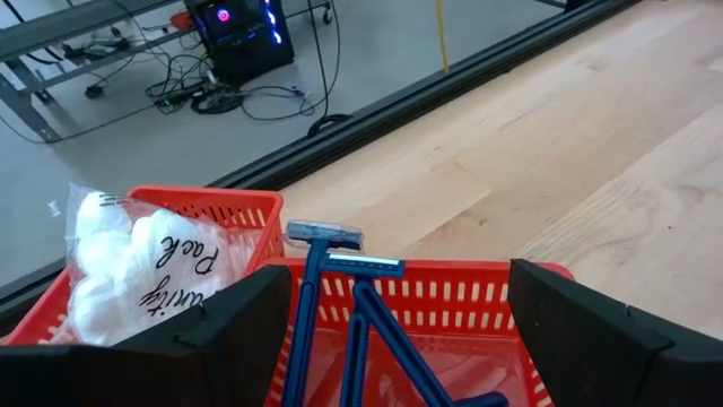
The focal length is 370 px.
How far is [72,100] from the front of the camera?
245.1 centimetres

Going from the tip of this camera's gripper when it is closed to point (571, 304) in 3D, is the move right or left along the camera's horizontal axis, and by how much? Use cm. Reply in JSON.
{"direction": "right", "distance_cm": 3.4}

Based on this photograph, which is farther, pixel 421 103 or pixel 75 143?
pixel 75 143

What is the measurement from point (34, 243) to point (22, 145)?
0.97 meters

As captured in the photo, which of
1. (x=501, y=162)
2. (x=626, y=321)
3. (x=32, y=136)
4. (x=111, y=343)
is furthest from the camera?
(x=32, y=136)

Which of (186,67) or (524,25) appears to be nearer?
(524,25)

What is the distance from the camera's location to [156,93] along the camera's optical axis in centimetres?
232.8

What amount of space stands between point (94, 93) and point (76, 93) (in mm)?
154

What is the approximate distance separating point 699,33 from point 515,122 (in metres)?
0.24

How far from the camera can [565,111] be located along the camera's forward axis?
0.33m

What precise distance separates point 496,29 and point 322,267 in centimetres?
246.9

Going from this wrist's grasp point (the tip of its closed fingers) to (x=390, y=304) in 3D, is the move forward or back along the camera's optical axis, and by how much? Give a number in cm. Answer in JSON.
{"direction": "forward", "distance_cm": 8.9}

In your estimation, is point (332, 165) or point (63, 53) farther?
point (63, 53)

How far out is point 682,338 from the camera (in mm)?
62

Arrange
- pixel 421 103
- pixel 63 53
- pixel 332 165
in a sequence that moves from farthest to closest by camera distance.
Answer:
pixel 63 53
pixel 421 103
pixel 332 165

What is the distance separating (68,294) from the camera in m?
0.20

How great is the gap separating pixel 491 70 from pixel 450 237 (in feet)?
0.70

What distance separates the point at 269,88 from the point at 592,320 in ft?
7.52

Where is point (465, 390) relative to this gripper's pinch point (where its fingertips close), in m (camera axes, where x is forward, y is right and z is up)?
(0.078, 0.042, -0.076)

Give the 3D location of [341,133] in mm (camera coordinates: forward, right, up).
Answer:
(320, -20, 64)

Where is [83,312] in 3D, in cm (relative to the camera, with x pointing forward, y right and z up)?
(15.1, -11.8, -4.4)

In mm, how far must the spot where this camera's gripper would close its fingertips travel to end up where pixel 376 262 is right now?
64

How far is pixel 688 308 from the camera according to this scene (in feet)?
0.66

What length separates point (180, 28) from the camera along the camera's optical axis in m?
2.35

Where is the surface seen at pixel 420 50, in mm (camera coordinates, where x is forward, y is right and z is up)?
(2197, 339, 944)

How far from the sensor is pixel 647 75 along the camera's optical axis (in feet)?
1.13

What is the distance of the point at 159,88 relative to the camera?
7.728 ft
